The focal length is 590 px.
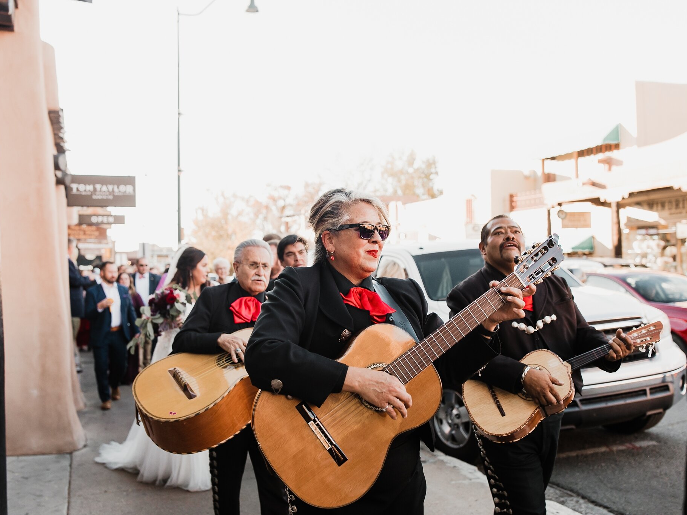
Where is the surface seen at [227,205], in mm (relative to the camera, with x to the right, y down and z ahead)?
(-9679, -4372, 49305)

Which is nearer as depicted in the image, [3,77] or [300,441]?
[300,441]

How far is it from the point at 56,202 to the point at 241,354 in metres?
5.00

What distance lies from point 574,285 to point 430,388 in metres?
4.70

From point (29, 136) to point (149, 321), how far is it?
2.24 m

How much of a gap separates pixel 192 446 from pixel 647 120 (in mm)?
23807

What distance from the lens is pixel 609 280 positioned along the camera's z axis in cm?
1052

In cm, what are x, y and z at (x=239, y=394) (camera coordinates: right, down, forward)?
(-59, 78, 336)

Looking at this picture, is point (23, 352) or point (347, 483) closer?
point (347, 483)

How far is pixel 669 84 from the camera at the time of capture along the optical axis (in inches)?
913

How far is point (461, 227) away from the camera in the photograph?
102 ft

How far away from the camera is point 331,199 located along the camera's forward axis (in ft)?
8.94

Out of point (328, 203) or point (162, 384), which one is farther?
point (162, 384)

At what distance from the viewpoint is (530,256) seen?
274 cm

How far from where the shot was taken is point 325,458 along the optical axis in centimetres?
239

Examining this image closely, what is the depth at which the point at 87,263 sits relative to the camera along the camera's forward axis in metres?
33.4

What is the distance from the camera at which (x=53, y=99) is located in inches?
347

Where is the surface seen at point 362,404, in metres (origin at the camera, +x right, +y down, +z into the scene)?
(0.08, 0.62, 2.49)

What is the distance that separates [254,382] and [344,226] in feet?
2.56

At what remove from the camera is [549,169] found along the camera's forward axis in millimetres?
28298

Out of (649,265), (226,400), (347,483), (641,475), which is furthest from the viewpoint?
(649,265)

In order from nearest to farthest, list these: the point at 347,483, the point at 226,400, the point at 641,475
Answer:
the point at 347,483 → the point at 226,400 → the point at 641,475

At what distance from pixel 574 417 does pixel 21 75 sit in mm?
6230
